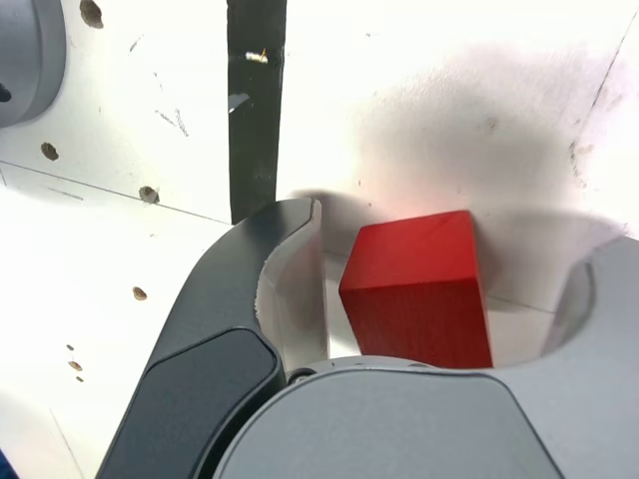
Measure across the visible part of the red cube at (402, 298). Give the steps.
Actual size ≈ 4.0 cm
Opposite edges: (344, 306), (480, 288)
Size in the image = √((480 - 344)² + (306 - 288)²) = 137 px
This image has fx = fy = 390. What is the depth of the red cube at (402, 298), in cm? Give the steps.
Depth = focal length · actual size / size in the image = 390 · 4.0 / 137 = 11.4 cm
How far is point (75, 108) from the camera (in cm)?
15.9
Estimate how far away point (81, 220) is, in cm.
19.4
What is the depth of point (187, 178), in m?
0.162
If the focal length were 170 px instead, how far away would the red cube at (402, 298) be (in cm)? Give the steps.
Depth = focal length · actual size / size in the image = 170 · 4.0 / 137 = 5.0 cm
